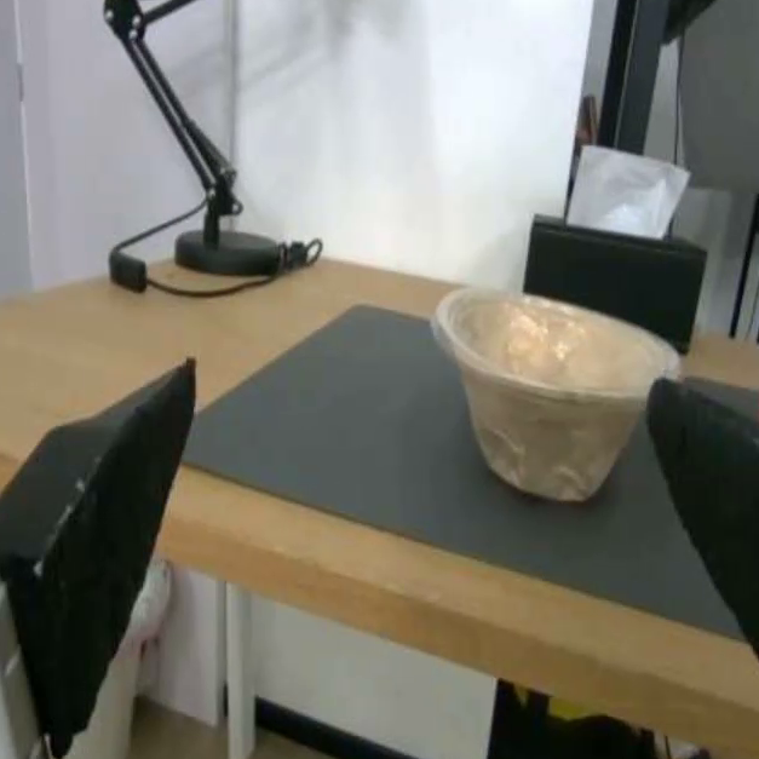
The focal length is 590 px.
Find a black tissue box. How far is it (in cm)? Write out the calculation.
Location: (639, 280)
Opposite edges: (525, 267), (698, 299)
Span in the image = √((698 − 525)² + (299 − 267)²) = 176 px
Actual span ≈ 19.6 cm
Depth = focal length × actual span ÷ span in the image = 590 × 19.6 ÷ 176 = 65.7 cm
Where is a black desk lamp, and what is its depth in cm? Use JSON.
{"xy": [212, 249], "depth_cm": 75.7}
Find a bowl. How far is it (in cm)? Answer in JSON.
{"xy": [542, 437], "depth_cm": 31.5}
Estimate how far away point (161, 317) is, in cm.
58.0
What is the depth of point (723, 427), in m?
0.10
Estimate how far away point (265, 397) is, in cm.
43.7
